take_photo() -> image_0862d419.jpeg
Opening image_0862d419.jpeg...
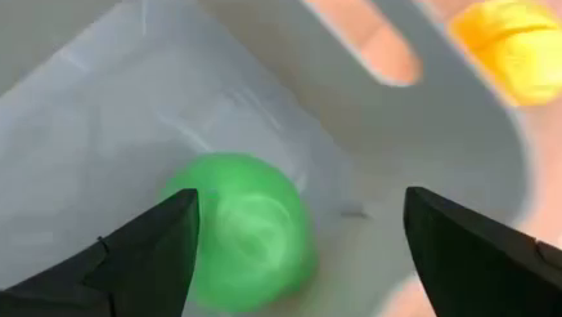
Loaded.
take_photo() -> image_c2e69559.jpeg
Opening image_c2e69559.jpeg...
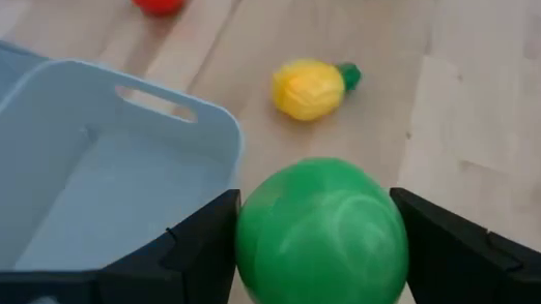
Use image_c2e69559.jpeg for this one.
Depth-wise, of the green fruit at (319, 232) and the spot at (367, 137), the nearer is the green fruit at (319, 232).
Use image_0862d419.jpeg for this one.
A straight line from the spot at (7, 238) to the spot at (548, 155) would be 251 mm long.
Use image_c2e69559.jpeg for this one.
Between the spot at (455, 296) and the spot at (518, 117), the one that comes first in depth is the spot at (455, 296).
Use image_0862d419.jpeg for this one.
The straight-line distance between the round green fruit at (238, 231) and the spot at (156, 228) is 48 mm.
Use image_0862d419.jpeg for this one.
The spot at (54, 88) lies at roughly 146 mm from the camera.
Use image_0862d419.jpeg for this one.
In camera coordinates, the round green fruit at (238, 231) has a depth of 125 mm.
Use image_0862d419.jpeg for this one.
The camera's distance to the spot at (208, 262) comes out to 122 mm.
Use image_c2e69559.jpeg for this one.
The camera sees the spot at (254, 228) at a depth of 86 mm.
